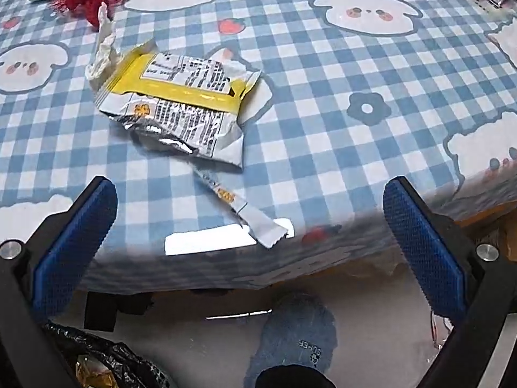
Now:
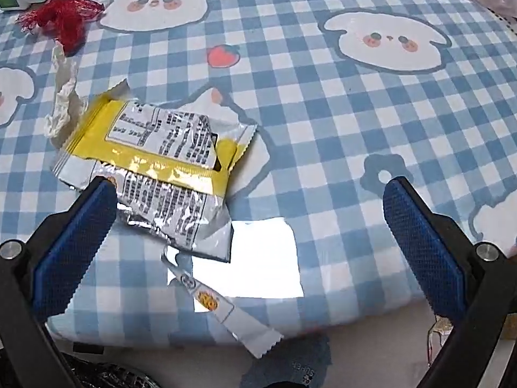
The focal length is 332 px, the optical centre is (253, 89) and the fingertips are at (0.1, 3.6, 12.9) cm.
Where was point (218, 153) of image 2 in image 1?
[232, 86]
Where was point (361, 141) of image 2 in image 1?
[346, 83]
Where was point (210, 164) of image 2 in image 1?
[226, 91]
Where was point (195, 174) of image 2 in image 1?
[214, 97]
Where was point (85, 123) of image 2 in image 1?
[121, 70]
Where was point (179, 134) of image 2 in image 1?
[200, 72]
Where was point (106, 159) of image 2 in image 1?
[142, 91]
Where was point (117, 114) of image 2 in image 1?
[149, 61]
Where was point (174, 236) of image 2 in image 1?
[198, 146]
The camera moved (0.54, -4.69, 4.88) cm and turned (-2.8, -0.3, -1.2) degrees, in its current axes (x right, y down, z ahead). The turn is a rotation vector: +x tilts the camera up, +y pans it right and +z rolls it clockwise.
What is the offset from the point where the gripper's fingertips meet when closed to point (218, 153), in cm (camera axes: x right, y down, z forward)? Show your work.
Match in image 1: (232, 86)
Lens distortion: small
With the camera's turn undone = (232, 86) rotated by (2.8, 0.3, 1.2) degrees = (234, 69)
Disparity in y = 69 - 153 = -84 px
Pixels from centre = 69 - 89 = -20 px
Depth = (focal length * move down - pixels from centre * move ahead) / disparity = (332 * (-4.69) - (-20) * 4.88) / (-84) = (-1557.08 - (-97.6)) / (-84) = -1459.48 / (-84) = 17.4 cm
Right of the camera = (x - centre x) * depth / focal length = (218 - 253) * 17.4 / 332 = -1.8 cm
Down from the camera = (y - centre y) * depth / focal length = (153 - 89) * 17.4 / 332 = 3.4 cm
Offset = (right, down, depth) - fingertips = (-1.8, 3.4, 17.4) - (0.1, 3.6, 12.9) = (-1.9, -0.2, 4.5) cm
Would the fingertips close on that exact spot? no
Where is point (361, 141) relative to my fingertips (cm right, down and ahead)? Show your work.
Match in image 1: (346, 83)
Lens distortion: small
With the camera's turn undone = (346, 83) rotated by (2.8, 0.3, 1.2) degrees = (348, 69)
Disparity in y = 69 - 141 = -72 px
Pixels from centre = 69 - 89 = -20 px
Depth = (focal length * move down - pixels from centre * move ahead) / disparity = (332 * (-4.69) - (-20) * 4.88) / (-72) = (-1557.08 - (-97.6)) / (-72) = -1459.48 / (-72) = 20.3 cm
Right of the camera: about 6.9 cm
Down from the camera: about 3.3 cm
Offset = (right, down, depth) - fingertips = (6.9, 3.3, 20.3) - (0.1, 3.6, 12.9) = (6.8, -0.3, 7.4) cm
Would the fingertips close on that exact spot? no
